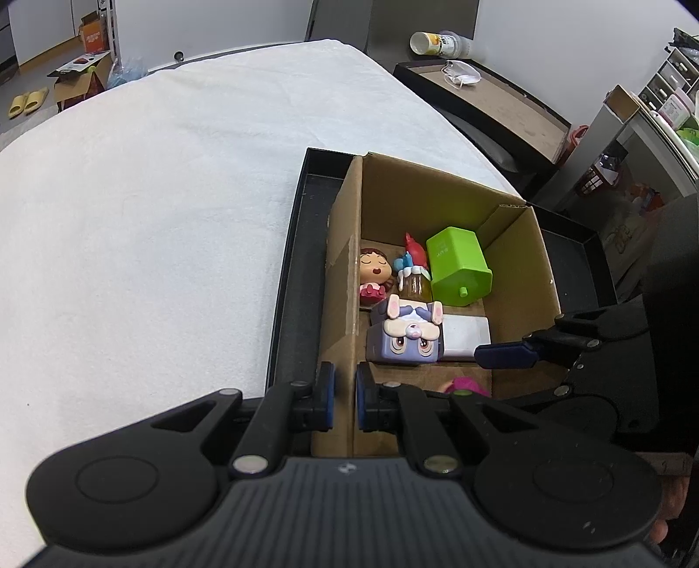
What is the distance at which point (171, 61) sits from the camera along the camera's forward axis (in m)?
0.985

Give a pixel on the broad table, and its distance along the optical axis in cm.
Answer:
(153, 218), 26.2 cm

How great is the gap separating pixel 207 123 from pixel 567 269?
48.8 cm

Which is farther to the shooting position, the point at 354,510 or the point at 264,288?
the point at 264,288

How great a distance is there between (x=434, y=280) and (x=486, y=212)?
7.4 cm

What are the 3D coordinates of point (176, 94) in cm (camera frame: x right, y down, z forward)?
(-23.8, -27.7, 34.9)

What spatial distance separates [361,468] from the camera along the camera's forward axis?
0.058 metres

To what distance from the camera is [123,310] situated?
22.0cm

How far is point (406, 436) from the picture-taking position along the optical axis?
0.072 meters

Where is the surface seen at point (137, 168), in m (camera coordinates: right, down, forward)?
(-0.227, -0.134, 0.282)

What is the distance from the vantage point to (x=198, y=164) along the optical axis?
0.301m

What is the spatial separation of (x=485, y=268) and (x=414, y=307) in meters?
0.070

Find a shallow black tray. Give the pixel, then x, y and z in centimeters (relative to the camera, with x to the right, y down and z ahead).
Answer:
(291, 271), at (-4.5, -1.7, 26.4)

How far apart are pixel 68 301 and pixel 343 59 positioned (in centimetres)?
54.9

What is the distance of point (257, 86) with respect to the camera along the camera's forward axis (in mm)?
384

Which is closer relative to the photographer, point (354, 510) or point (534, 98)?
point (354, 510)

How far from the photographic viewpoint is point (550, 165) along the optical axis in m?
0.435

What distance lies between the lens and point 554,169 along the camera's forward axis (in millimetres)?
436
